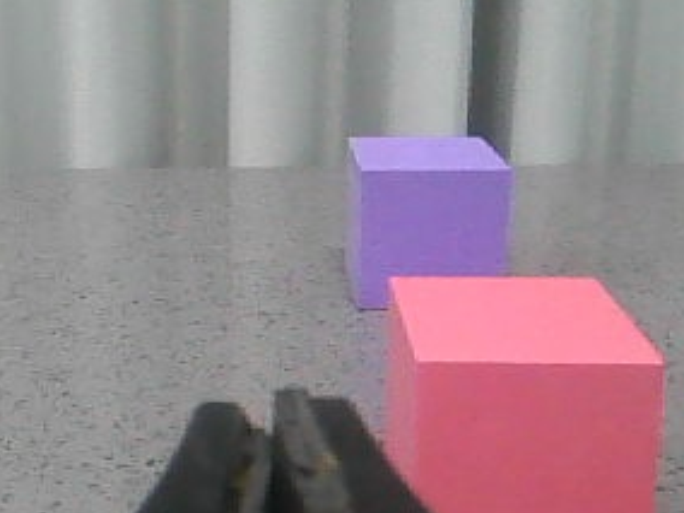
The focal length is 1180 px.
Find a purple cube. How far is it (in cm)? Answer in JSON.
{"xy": [427, 196], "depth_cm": 47.5}
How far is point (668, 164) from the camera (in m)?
0.737
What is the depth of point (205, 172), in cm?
71.2
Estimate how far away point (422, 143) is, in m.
0.523
